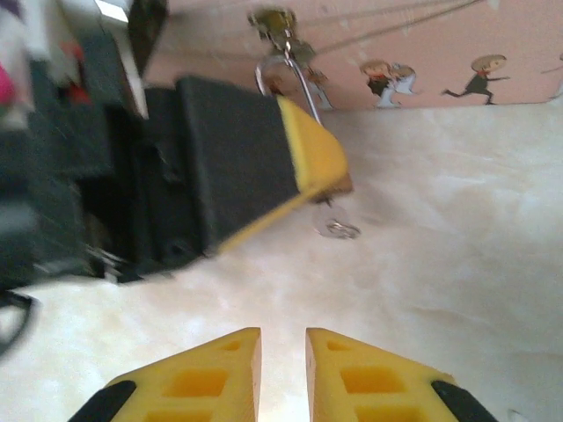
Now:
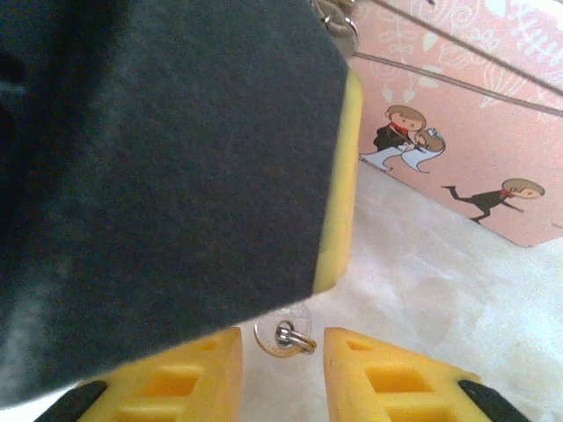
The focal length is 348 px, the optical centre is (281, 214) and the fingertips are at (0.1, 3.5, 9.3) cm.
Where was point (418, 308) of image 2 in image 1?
[458, 214]
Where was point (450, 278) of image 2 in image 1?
[483, 182]
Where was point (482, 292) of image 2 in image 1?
[518, 183]
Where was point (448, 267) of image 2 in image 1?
[478, 174]
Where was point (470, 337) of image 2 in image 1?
[515, 223]
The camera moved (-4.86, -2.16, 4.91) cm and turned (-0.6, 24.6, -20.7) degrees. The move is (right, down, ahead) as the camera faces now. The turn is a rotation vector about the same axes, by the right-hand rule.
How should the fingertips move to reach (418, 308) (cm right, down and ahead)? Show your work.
Match in image 1: (458, 214)
Lens distortion: small
Without the rotation = (458, 214) rotated by (0.6, -24.6, 20.7) degrees = (289, 241)
Shift in x = 289 - 418 = -129 px
Pixels from centre = 289 - 281 = 8 px
Depth = (focal length * move right - pixels from centre * move ahead) / shift = (348 * (-4.86) - 8 * 4.91) / (-129) = (-1691.28 - 39.28) / (-129) = -1730.56 / (-129) = 13.4 cm
Right of the camera = (x - centre x) * depth / focal length = (418 - 281) * 13.4 / 348 = 5.3 cm
Down from the camera = (y - centre y) * depth / focal length = (308 - 214) * 13.4 / 348 = 3.6 cm
Offset = (right, down, depth) - fingertips = (5.3, 3.6, 13.4) - (0.1, 3.5, 9.3) = (5.2, 0.1, 4.1) cm
Between the fingers? no
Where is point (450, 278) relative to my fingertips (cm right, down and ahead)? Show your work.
Match in image 1: (483, 182)
Lens distortion: small
Without the rotation = (483, 182) rotated by (0.6, -24.6, 20.7) degrees = (317, 222)
Shift in x = 317 - 450 = -133 px
Pixels from centre = 317 - 281 = 36 px
Depth = (focal length * move right - pixels from centre * move ahead) / shift = (348 * (-4.86) - 36 * 4.91) / (-133) = (-1691.28 - 176.76) / (-133) = -1868.04 / (-133) = 14.0 cm
Right of the camera = (x - centre x) * depth / focal length = (450 - 281) * 14.0 / 348 = 6.8 cm
Down from the camera = (y - centre y) * depth / focal length = (278 - 214) * 14.0 / 348 = 2.6 cm
Offset = (right, down, depth) - fingertips = (6.8, 2.6, 14.0) - (0.1, 3.5, 9.3) = (6.7, -0.9, 4.7) cm
Between the fingers? no
